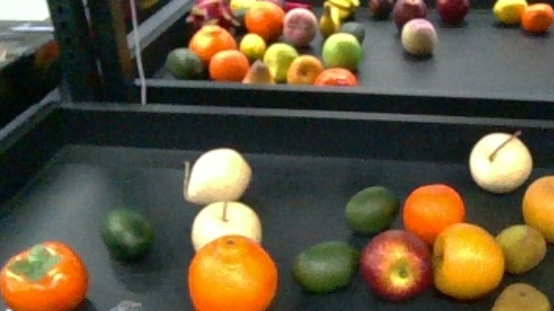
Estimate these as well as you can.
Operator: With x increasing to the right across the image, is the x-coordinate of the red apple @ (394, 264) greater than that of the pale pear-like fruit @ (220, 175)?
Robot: Yes
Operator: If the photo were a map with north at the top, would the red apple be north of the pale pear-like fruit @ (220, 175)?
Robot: No
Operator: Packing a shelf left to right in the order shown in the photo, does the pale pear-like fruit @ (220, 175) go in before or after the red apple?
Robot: Before
